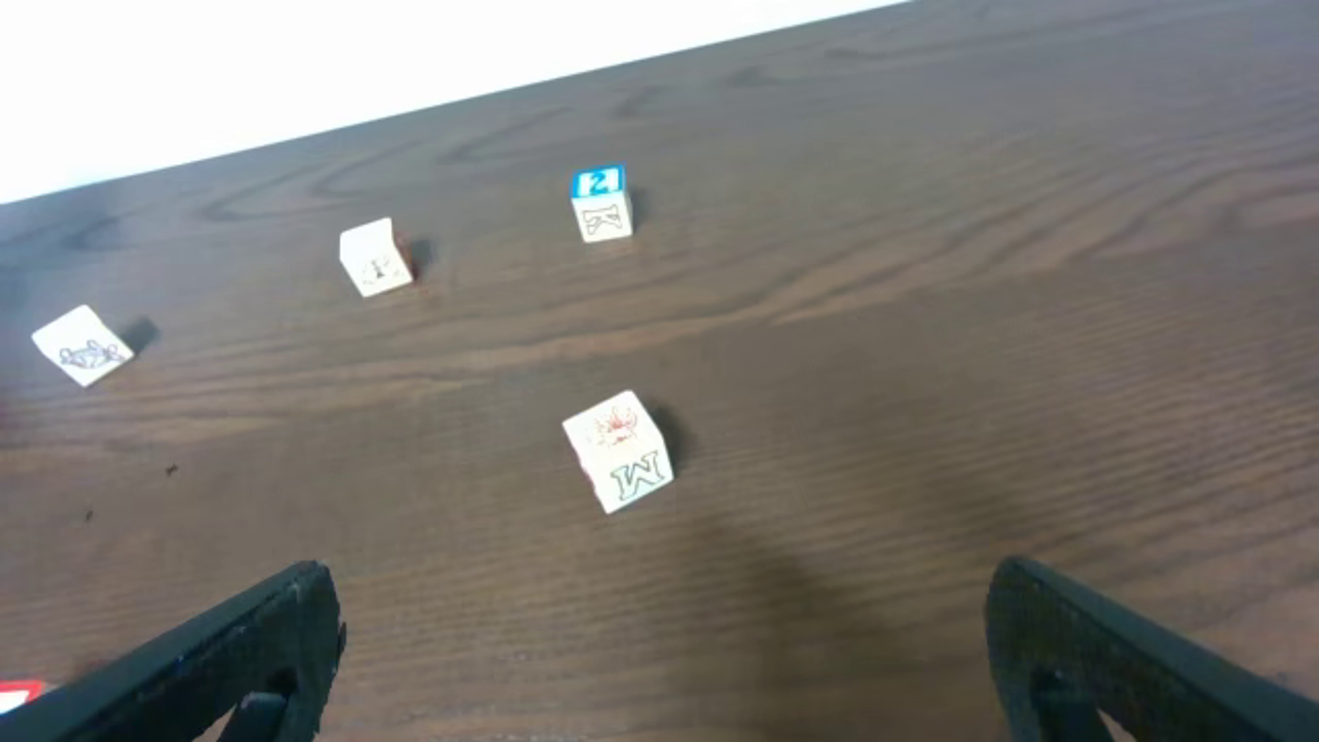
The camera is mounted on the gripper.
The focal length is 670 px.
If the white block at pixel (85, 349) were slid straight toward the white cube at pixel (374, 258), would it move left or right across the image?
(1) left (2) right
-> 2
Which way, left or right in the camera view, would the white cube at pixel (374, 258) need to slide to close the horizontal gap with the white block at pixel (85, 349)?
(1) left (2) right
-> 1
